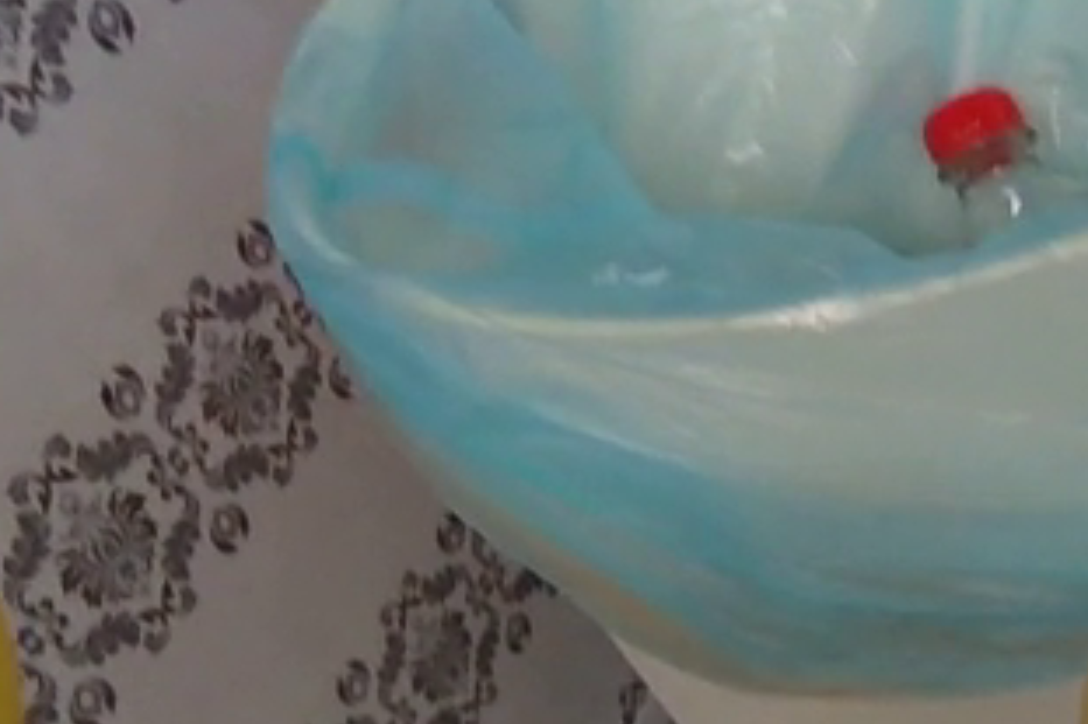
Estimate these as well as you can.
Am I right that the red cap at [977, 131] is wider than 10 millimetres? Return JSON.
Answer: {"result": true}
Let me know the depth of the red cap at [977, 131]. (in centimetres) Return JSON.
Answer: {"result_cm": 40.8}
